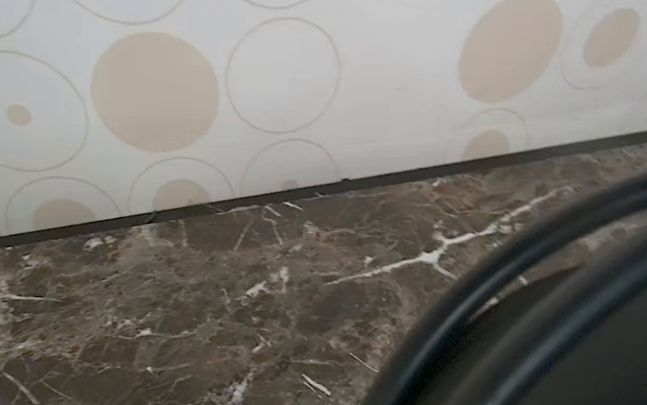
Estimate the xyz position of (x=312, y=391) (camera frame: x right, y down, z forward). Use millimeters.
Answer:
(-9, 136, 395)

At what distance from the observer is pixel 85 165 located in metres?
0.50

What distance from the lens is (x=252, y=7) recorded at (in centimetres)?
45.5

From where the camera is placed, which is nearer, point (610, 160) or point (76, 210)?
point (76, 210)

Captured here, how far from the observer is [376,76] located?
0.53m

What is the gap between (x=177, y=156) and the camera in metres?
0.52

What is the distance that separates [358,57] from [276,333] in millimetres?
244

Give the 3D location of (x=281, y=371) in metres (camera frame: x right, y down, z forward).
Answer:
(-0.033, 0.125, 0.407)

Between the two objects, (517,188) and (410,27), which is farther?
(517,188)

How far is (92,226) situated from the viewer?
20.48 inches

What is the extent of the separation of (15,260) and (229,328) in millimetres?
206

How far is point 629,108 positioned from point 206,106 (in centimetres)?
47.3

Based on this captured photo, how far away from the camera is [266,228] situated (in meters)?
0.51

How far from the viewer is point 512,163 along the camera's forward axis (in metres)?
0.58

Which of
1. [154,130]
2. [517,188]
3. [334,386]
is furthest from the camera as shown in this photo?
[517,188]

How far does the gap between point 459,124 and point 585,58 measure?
13.9cm

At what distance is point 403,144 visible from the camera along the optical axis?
22.97 inches

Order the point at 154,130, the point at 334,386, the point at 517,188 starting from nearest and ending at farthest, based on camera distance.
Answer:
the point at 334,386 → the point at 154,130 → the point at 517,188

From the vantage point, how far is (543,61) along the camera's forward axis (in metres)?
0.56

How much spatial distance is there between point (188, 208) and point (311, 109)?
151 mm

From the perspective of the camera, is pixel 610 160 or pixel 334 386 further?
pixel 610 160

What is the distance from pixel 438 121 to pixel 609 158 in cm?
19.3

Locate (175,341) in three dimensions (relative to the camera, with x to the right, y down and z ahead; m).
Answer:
(-0.120, 0.106, 0.423)
